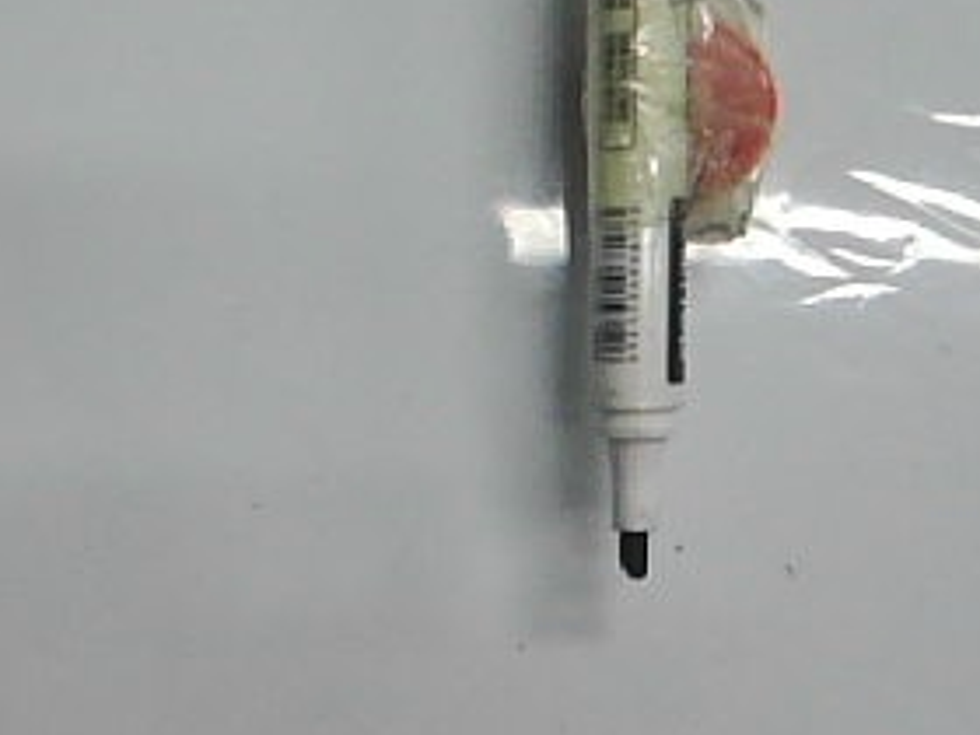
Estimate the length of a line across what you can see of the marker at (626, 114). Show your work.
True size ≈ 1.5 cm
Endpoints: (585, 114), (687, 116)
Size in pixels = sqrt((687 - 585)^2 + (116 - 114)^2) = 102 px
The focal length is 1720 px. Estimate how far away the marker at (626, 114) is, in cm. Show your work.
Depth = focal length * true size / size in pixels = 1720 * 1.5 / 102 = 25.3 cm
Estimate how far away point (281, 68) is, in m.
0.283
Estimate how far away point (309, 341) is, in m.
0.286
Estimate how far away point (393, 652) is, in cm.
28.8
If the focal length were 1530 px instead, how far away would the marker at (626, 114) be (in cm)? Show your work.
Depth = focal length * true size / size in pixels = 1530 * 1.5 / 102 = 22.5 cm
